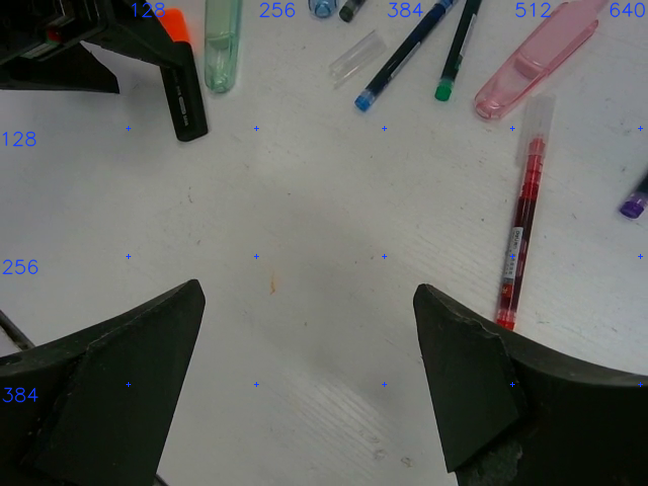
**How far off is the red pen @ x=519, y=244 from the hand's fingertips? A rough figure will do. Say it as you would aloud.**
One hundred thirty-six millimetres

